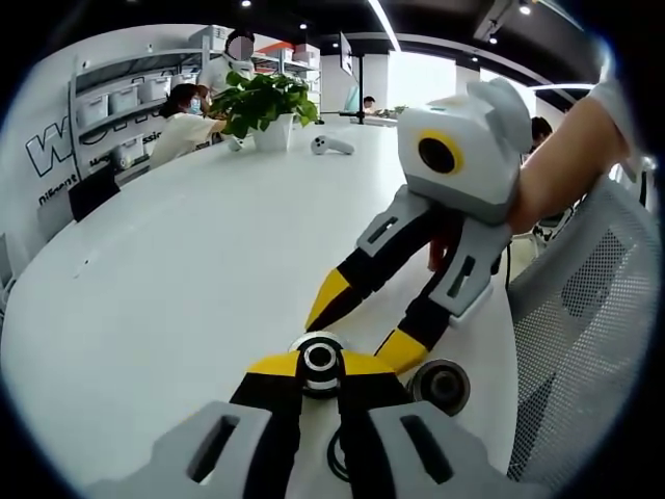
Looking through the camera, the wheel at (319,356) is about 12.5 cm away.
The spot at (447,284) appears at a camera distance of 10.8 cm.
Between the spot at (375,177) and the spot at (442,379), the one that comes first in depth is the spot at (442,379).
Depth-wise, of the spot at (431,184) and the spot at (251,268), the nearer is the spot at (431,184).
